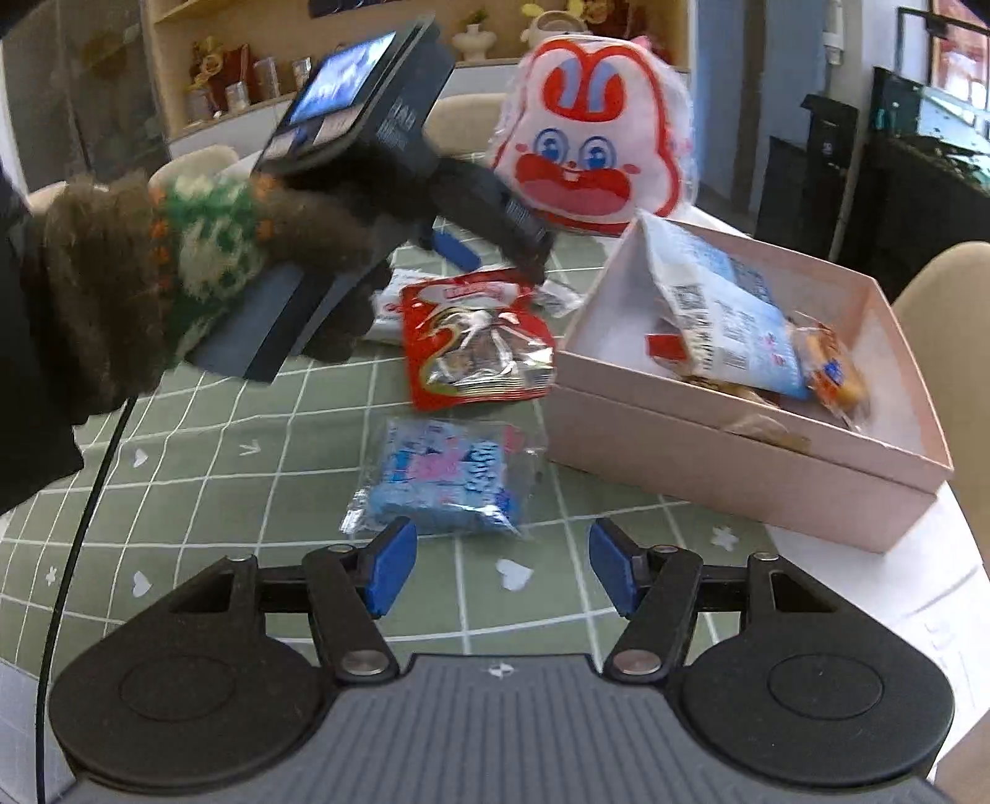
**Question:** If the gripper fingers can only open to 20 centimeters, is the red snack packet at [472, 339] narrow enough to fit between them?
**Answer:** yes

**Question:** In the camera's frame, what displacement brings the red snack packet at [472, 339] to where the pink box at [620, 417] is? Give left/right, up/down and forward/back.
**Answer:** right 7.0 centimeters, down 4.8 centimeters, back 8.6 centimeters

